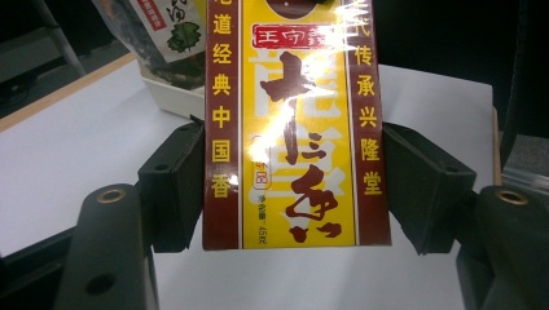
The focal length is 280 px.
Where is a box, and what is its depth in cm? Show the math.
Location: (295, 193)
Opposite edges: (206, 125), (381, 125)
Size in the image = 381 - 206 = 175 px
True size ≈ 5.3 cm
Depth = focal length × true size / size in the image = 280 × 5.3 / 175 = 8.5 cm
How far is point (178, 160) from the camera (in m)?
0.067
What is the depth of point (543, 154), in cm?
110.2
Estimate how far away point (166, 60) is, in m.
0.300
